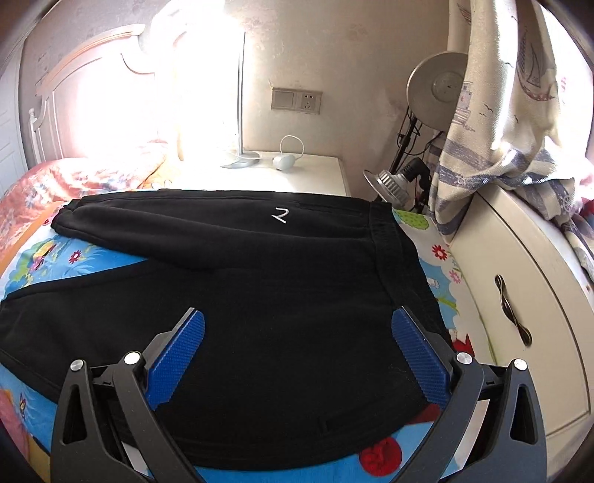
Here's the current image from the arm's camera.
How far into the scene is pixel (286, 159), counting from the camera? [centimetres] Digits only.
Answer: 65.4
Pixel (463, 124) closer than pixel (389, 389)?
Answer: no
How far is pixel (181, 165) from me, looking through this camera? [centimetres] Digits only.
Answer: 71.6
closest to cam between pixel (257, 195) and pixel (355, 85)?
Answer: pixel (257, 195)
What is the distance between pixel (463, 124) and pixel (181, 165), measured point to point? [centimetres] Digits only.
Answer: 84.3
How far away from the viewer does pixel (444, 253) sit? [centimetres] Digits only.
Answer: 38.5
